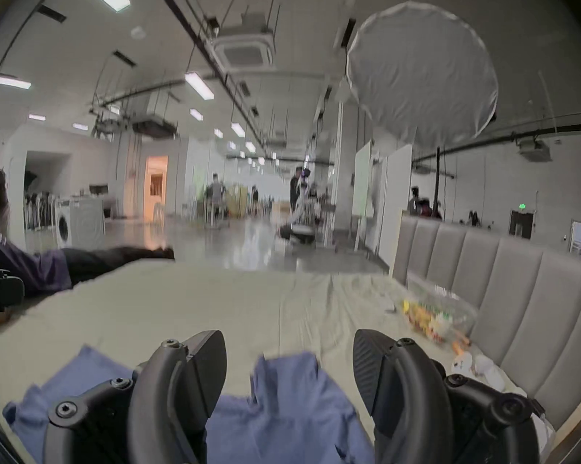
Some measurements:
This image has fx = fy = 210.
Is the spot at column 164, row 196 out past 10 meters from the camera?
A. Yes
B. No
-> B
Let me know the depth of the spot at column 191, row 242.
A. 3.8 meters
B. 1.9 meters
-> A
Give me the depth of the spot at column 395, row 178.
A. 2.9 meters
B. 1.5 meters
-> A
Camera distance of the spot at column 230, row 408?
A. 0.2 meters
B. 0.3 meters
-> B
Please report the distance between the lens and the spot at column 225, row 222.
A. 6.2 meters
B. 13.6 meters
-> A
